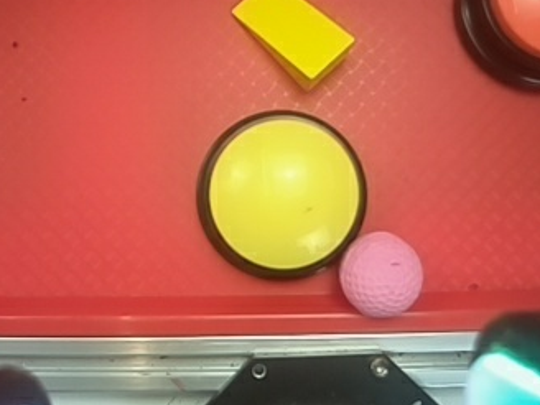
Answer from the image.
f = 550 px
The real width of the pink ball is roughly forty-two millimetres.
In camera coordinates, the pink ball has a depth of two hundred fifty-nine millimetres.
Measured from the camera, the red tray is two hundred ninety-one millimetres away.
